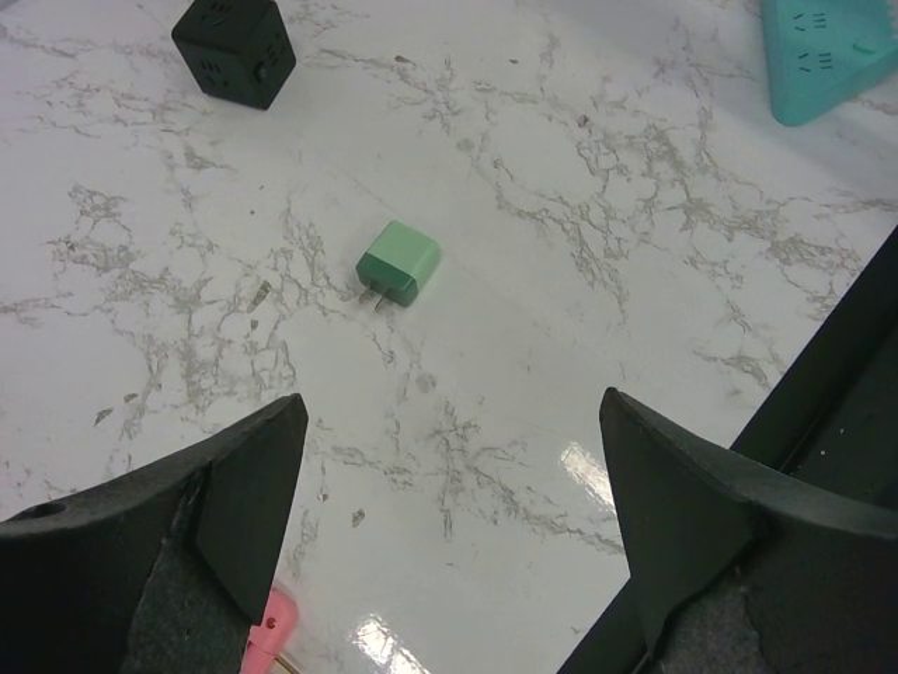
Q1. Which half of the photo would you search to find the black cube socket, right or left?
A: left
B: right
A1. A

Q2. To separate the black cube socket from the gripper, is it good advice to move the black cube socket toward the camera image's right?
A: yes
B: no
A2. B

